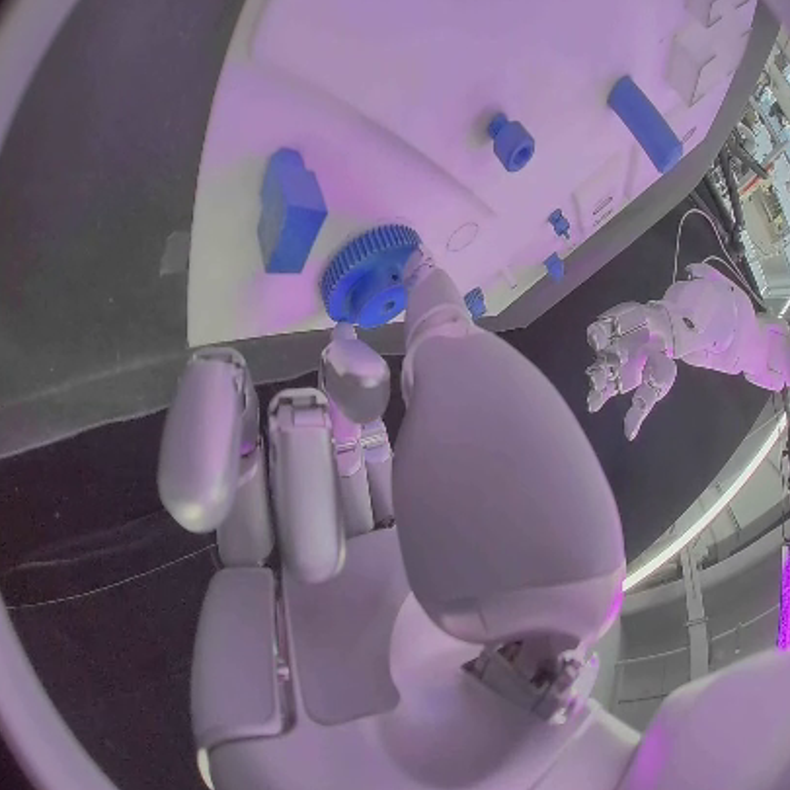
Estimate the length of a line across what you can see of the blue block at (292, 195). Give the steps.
Real size ≈ 3.0 cm
Edges: (292, 151), (292, 272)
Size in the image = 272 - 151 = 121 px
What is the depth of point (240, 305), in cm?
11.0
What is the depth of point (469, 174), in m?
0.10
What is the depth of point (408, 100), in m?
0.06
